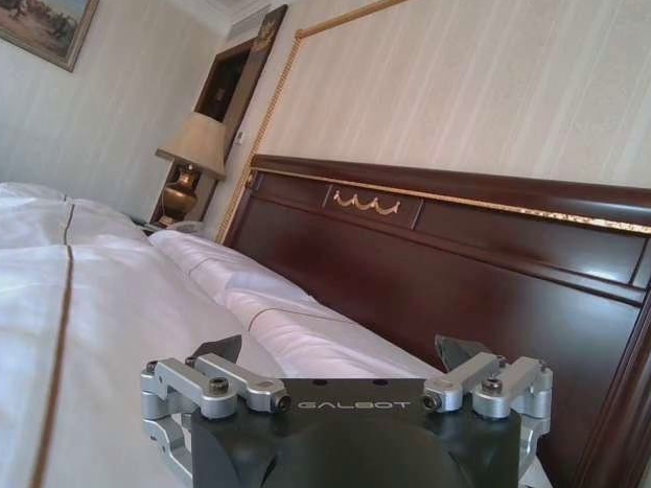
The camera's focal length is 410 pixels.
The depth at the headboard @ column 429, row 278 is 46 in.
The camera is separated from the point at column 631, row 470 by 28 in.
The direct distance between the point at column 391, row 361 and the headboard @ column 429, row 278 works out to 15 in.
